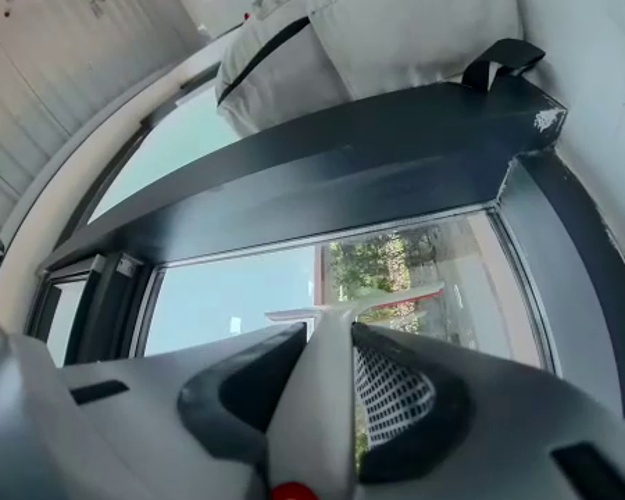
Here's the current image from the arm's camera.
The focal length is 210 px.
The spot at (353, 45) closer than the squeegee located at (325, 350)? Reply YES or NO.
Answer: NO
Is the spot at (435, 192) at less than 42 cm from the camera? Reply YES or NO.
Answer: YES
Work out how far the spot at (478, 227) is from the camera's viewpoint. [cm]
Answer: 21.8 cm
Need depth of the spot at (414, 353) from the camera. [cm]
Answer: 7.2 cm
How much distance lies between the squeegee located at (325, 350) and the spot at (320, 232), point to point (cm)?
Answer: 16.5 cm
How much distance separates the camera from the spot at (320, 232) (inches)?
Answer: 10.1 in
